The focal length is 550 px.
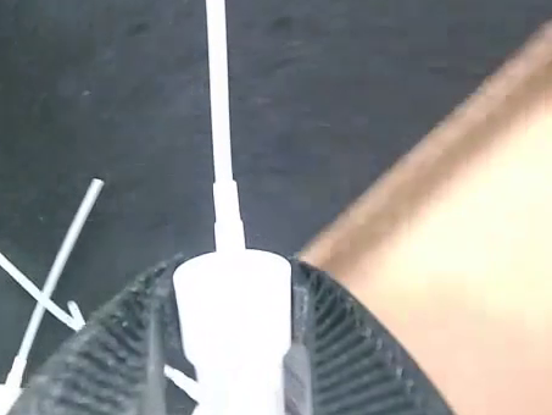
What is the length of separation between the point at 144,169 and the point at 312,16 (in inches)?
3.71

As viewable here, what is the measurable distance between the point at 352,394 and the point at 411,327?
0.483 ft

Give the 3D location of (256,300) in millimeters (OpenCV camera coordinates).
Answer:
(-4, 19, 114)

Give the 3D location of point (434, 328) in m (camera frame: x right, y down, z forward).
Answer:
(0.065, 0.050, 0.231)

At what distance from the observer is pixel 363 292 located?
0.231 meters

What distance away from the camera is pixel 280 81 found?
0.229 meters

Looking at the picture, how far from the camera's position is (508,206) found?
231 mm

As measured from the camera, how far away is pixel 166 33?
9.05 inches

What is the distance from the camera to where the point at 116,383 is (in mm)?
91

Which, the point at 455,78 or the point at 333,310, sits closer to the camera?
the point at 333,310

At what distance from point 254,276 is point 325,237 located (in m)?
0.112

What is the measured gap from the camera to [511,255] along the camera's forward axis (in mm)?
231

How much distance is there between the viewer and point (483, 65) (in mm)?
228

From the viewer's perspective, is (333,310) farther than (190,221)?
No

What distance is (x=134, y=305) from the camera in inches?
4.34

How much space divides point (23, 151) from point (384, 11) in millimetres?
162
